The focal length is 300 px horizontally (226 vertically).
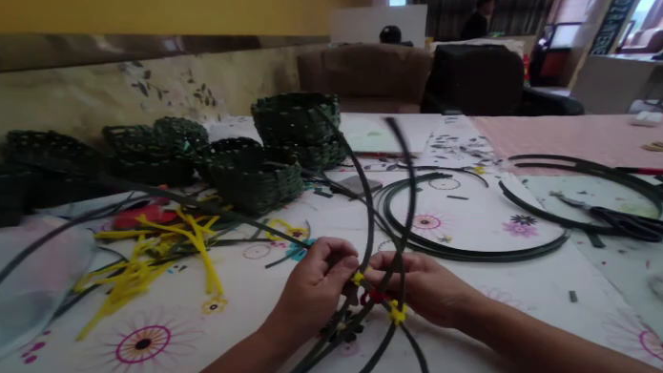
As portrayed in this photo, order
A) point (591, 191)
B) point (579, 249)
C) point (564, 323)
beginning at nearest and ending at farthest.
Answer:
1. point (564, 323)
2. point (579, 249)
3. point (591, 191)

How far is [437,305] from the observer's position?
0.253 meters

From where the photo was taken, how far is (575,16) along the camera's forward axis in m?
4.560

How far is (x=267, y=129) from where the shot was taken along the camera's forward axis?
662 millimetres

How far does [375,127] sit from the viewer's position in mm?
956

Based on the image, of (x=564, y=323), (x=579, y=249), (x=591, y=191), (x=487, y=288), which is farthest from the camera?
(x=591, y=191)

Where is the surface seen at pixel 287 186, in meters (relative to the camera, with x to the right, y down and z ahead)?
(-0.077, 0.005, 0.553)

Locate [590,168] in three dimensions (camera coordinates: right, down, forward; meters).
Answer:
(0.606, -0.057, 0.641)

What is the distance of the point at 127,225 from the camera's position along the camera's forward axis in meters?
0.564

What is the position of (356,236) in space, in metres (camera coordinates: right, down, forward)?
(0.043, 0.111, 0.480)

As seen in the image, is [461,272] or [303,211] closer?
[461,272]

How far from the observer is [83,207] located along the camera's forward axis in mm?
632

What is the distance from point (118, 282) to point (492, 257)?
0.524 m

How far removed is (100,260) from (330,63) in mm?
1617

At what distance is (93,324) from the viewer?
1.182 ft

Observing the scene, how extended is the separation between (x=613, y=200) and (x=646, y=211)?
0.054 m

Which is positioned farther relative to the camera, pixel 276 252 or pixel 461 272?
pixel 276 252

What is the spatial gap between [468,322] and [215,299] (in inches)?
11.90

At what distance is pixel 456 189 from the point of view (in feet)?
1.944

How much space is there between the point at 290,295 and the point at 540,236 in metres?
0.399

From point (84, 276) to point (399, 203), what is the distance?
50.0 centimetres

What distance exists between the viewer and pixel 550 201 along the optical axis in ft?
1.725
